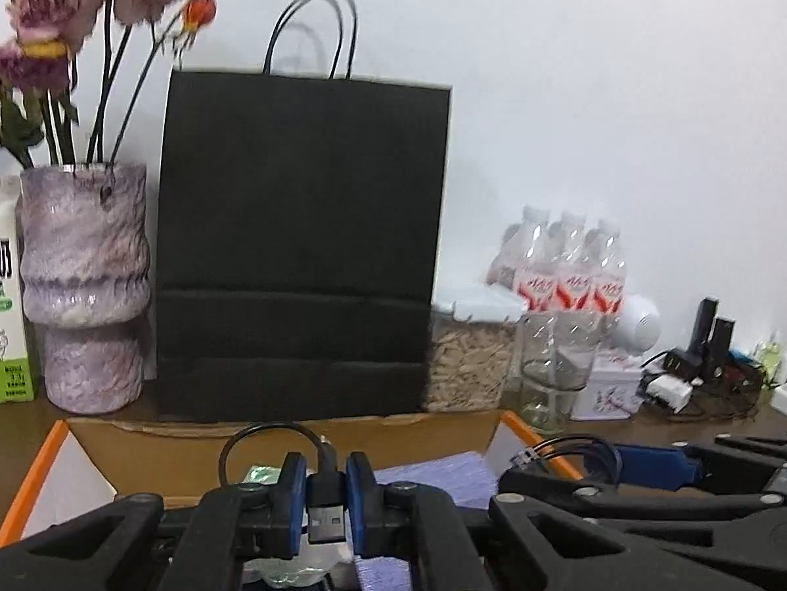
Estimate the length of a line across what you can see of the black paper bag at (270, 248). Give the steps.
Physical span ~ 25.1 cm
Edge pixels: (156, 240), (434, 261)
Span in the image = sqrt((434 - 156)**2 + (261 - 240)**2) = 279 px
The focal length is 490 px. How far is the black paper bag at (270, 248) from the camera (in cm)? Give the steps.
Distance from the camera = focal length * physical span / span in the image = 490 * 25.1 / 279 = 44.1 cm
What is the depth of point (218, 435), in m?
0.32
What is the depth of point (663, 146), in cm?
55.2
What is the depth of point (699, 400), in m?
0.57
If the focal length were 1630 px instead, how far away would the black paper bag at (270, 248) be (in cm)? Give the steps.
Distance from the camera = focal length * physical span / span in the image = 1630 * 25.1 / 279 = 146.6 cm
